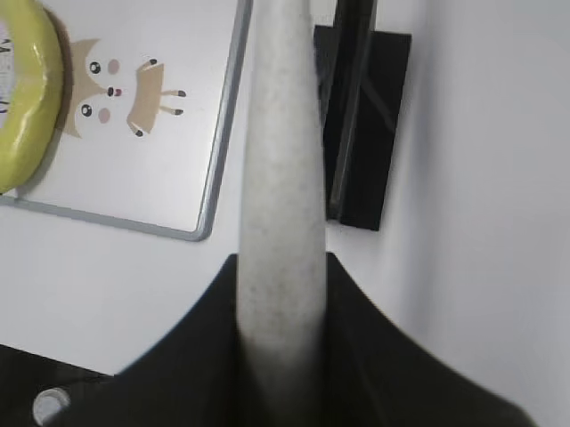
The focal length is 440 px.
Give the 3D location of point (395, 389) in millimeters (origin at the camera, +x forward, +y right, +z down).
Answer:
(63, 16, 27)

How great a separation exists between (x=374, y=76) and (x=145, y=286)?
0.257 m

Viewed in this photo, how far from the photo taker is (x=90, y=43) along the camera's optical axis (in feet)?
1.274

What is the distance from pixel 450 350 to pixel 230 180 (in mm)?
219

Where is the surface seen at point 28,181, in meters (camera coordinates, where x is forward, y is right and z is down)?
(0.391, -0.229, -0.014)

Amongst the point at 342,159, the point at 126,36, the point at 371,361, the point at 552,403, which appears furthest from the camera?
the point at 126,36

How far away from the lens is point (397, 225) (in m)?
0.345

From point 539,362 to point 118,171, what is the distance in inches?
14.36

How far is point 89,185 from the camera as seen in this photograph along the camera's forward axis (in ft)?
1.254

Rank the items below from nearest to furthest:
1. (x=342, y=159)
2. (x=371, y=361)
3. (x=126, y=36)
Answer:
(x=371, y=361), (x=342, y=159), (x=126, y=36)

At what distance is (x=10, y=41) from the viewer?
1.309 feet

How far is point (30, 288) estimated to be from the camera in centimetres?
38.9

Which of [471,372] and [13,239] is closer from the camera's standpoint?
[471,372]

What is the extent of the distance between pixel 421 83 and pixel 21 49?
1.078 feet

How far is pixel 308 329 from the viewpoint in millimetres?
92

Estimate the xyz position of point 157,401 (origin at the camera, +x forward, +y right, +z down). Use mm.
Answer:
(61, -18, 28)

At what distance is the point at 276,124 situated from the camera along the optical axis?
0.305ft

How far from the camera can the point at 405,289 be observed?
0.342 metres

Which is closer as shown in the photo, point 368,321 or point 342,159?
point 368,321

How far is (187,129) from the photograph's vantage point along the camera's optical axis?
371 mm

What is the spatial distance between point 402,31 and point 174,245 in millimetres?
257

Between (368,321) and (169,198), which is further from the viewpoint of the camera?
(169,198)
